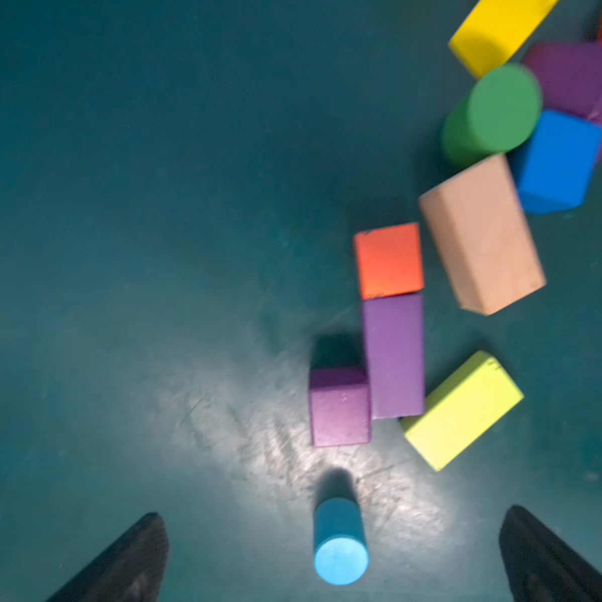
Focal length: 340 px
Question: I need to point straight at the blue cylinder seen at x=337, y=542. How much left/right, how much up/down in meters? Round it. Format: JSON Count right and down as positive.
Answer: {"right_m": 0.00, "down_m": 0.08}

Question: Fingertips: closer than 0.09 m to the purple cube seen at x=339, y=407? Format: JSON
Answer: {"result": true}

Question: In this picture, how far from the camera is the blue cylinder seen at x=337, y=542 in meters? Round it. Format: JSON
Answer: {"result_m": 0.18}

